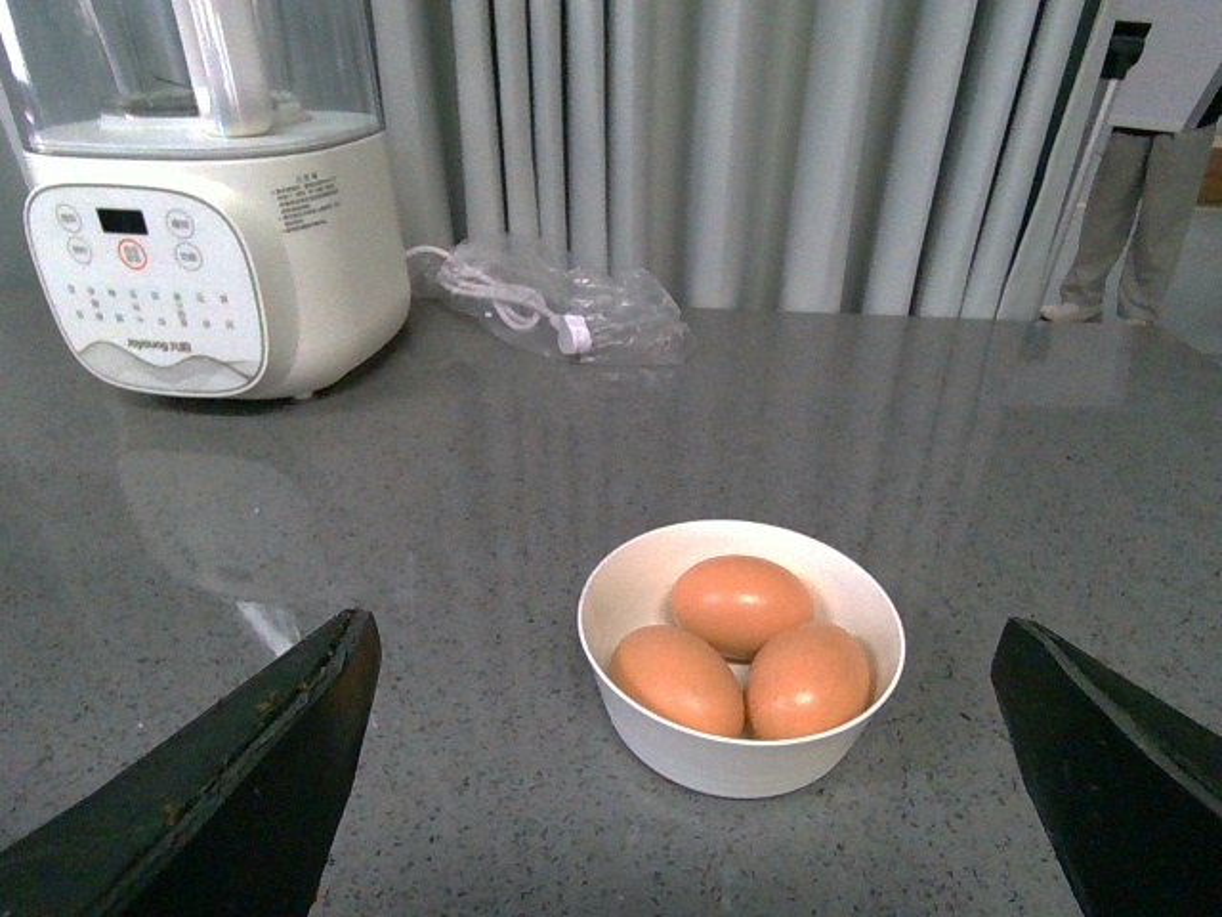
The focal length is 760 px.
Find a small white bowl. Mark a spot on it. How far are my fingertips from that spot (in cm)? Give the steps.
Where the fingertips would meet: at (672, 639), depth ≈ 10.0 cm
Small white bowl: at (625, 591), depth ≈ 30.9 cm
Ahead = object depth − fingertip depth = 30.9 − 10.0 = 20.9 cm
Right of the fingertips ≈ -0.3 cm
Down from the fingertips ≈ 2.7 cm
Total distance = √(ahead² + right² + down²) = √(20.9² + (-0.3)² + 2.7²) = 21.1 cm
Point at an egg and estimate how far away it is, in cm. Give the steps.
Pixel: (663, 667)
Opposite edges: (619, 646), (743, 708)
Apparent size = √((743 − 619)² + (708 − 646)²) = 139 px
True size ≈ 4.9 cm
Distance = focal length × true size ÷ apparent size = 760 × 4.9 ÷ 139 = 26.8 cm
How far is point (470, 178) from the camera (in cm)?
67.4
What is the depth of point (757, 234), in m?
0.71
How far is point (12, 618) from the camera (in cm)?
34.2
